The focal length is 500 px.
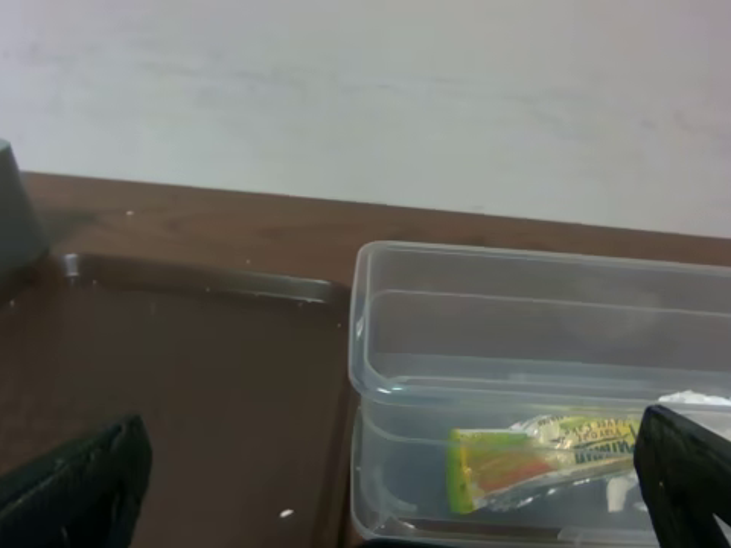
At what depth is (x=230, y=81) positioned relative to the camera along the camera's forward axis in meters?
0.562

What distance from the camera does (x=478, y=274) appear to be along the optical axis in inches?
12.46

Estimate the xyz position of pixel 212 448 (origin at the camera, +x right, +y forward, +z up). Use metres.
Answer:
(-0.088, 0.286, -0.100)

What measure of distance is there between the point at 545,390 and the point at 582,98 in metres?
0.363

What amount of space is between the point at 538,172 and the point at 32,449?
0.549 metres

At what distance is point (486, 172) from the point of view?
1.952 ft

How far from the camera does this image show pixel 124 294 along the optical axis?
411 millimetres

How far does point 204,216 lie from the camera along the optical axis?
0.552 metres

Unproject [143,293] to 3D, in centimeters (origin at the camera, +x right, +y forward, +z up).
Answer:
(-18.2, 41.3, -1.6)

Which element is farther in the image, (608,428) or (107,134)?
(107,134)

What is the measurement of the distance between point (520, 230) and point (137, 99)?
0.473m

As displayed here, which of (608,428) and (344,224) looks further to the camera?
(344,224)

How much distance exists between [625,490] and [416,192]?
1.391 feet

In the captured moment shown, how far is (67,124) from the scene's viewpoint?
0.599 meters

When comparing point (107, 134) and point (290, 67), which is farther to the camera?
point (107, 134)

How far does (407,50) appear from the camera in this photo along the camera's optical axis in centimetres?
53.3

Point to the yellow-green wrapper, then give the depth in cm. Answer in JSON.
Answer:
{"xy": [555, 458], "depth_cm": 26.6}

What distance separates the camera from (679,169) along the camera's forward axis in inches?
22.71
